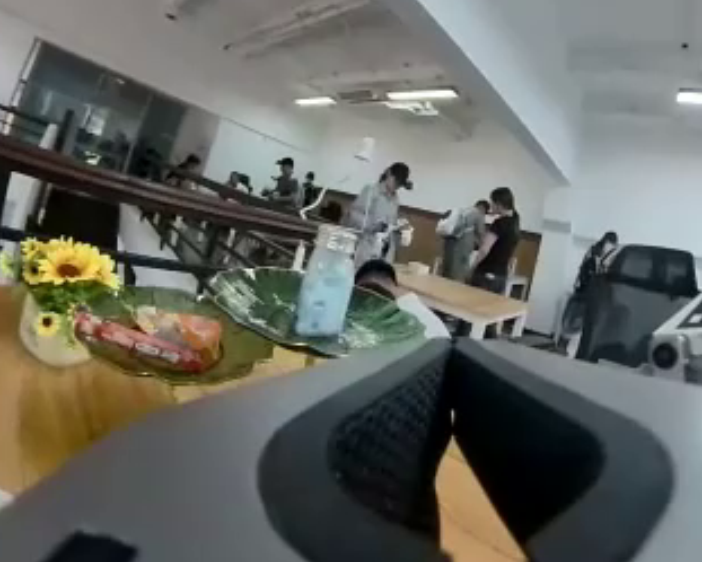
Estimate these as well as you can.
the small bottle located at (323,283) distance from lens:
0.28 meters
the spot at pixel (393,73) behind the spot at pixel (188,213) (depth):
3.22 meters
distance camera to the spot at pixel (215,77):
5.11 meters
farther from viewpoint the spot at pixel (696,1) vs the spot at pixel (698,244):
the spot at pixel (698,244)
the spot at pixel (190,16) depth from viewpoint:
4.37 meters
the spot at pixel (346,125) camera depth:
5.72 meters
